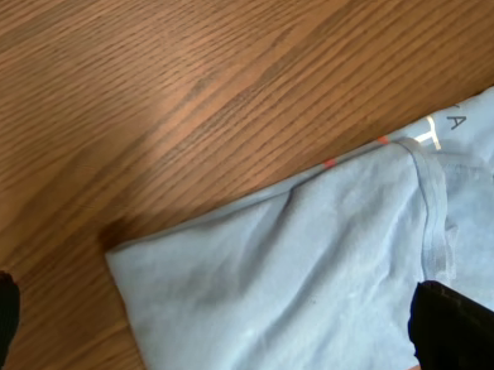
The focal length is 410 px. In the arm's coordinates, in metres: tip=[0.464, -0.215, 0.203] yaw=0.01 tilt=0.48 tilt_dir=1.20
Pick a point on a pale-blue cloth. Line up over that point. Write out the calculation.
Pale-blue cloth: pixel (268, 288)
Going straight down, the gripper lands at: (161, 191)
Error right in the image ≈ 0.078 m
Error up in the image ≈ -0.071 m
Image right, in the arm's axes = (cos(yaw), sin(yaw)) = (cos(0.01), sin(0.01)) = (1.000, 0.010)
Image up, in the arm's axes = (-sin(yaw), cos(yaw)) = (-0.010, 1.000)
Move = error right · image right + error up · image up = 0.078 · (1.000, 0.010) + (-0.071) · (-0.010, 1.000) = (0.079, -0.070) m
Target = tip + move = (0.464, -0.215) + (0.079, -0.070) = (0.543, -0.285) m
Length of the move = √(0.079² + (-0.070)²) = 0.106 m
Lined up already (within 0.02 m)? 0.106 ≥ 0.02, so no
